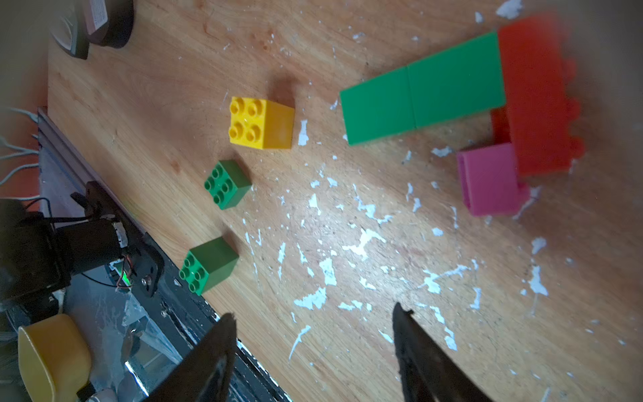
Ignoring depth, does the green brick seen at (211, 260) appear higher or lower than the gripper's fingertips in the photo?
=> Higher
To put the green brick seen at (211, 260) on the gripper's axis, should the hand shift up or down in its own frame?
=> Down
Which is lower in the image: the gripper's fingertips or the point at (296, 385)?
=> The point at (296, 385)
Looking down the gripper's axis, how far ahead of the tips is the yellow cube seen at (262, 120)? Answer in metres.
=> 0.098m
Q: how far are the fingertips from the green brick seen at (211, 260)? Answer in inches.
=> 6.3in
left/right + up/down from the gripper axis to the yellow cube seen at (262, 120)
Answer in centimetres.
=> Left: 3.8cm; up: 6.2cm
